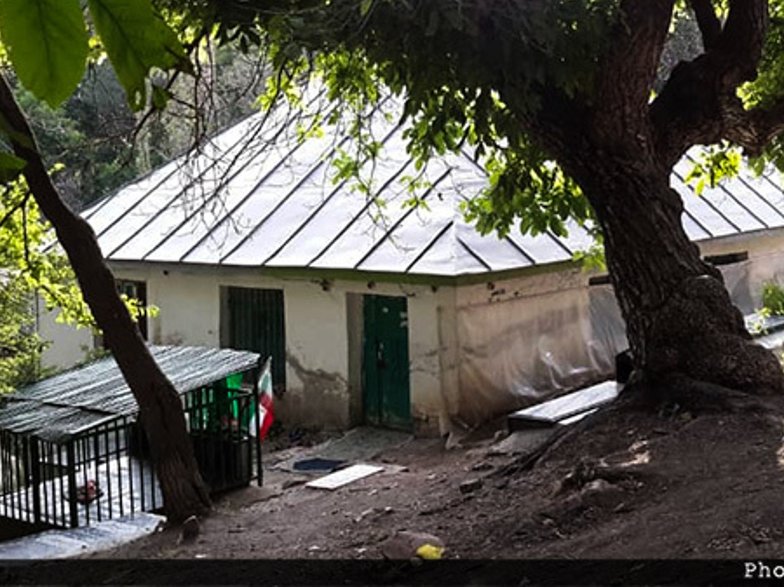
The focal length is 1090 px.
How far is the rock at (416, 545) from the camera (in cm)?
640.6
